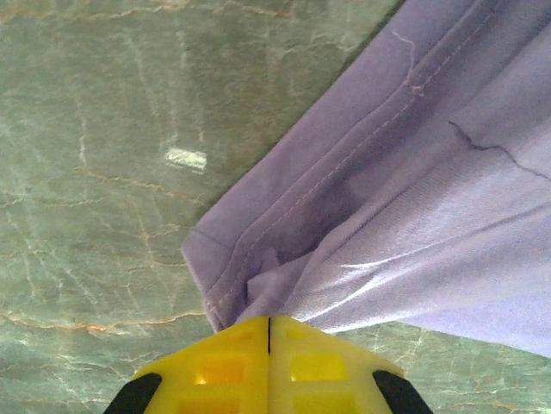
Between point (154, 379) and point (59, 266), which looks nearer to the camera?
point (154, 379)

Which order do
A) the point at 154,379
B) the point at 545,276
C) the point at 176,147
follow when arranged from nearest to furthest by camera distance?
the point at 154,379 → the point at 176,147 → the point at 545,276

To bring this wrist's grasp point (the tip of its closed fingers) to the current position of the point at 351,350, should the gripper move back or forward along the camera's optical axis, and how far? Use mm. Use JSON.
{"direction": "back", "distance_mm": 24}

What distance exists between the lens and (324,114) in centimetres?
10.1

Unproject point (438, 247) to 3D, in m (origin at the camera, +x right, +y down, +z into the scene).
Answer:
(0.059, 0.014, 0.118)

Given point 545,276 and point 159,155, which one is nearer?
point 159,155

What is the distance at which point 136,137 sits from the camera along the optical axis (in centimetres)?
10.4

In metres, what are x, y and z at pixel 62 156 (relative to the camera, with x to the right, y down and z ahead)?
(-0.067, -0.016, 0.108)

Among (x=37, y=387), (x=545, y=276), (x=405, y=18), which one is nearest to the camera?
(x=405, y=18)

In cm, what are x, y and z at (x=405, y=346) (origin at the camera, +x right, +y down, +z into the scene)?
(6.8, 7.0, 17.0)

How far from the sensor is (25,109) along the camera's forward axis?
99mm

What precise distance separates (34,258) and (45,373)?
0.294 feet

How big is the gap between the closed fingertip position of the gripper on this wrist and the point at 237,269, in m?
0.041

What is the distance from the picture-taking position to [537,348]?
6.54 inches

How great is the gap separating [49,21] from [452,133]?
0.115 m

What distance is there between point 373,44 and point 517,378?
0.204m

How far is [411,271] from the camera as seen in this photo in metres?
0.126

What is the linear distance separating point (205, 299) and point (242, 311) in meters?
0.017

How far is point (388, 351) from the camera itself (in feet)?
0.562

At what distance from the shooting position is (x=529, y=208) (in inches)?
4.41

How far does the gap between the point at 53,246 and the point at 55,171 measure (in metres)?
0.035

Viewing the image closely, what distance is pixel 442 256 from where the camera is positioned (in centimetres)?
12.3

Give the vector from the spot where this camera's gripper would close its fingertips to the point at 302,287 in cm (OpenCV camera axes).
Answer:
(1.0, -0.7, 2.5)

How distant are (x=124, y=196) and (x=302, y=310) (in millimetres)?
75

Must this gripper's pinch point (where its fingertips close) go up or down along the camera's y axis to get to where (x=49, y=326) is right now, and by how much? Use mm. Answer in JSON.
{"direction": "down", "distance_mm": 21}

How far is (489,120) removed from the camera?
0.097 metres

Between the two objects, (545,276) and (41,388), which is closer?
(545,276)
